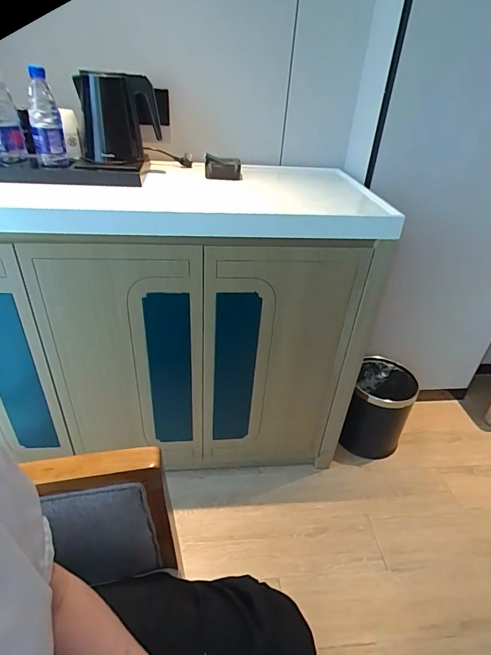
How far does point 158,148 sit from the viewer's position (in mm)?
1014

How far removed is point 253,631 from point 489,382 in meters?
1.567

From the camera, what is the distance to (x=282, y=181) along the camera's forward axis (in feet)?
3.431

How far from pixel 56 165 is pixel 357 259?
0.705 metres

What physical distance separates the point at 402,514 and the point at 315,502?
0.261 metres

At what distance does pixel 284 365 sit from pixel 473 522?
0.763 m

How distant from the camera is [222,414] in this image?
1072 millimetres

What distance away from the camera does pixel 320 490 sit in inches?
46.50

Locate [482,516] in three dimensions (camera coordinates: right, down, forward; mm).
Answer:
(713, 569, 1153)

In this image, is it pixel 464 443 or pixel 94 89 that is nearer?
pixel 94 89

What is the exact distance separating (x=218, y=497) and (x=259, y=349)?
50.4cm

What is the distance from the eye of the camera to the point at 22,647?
0.808ft

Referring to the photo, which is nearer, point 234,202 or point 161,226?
point 161,226

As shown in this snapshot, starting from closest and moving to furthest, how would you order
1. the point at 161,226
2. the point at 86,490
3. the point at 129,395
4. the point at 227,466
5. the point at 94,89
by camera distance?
the point at 86,490
the point at 161,226
the point at 94,89
the point at 129,395
the point at 227,466

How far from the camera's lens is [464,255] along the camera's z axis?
54.77 inches

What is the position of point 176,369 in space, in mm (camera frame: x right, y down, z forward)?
(-176, 107, 962)

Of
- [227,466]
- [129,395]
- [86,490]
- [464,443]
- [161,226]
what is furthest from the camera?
[464,443]

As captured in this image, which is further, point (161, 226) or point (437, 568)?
point (437, 568)

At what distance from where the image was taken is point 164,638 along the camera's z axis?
43.5cm

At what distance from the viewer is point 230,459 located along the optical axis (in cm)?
116.0

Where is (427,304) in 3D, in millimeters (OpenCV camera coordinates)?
(702, -89, 1473)

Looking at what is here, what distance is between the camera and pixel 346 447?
1266 millimetres

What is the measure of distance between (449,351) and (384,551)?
0.792 meters
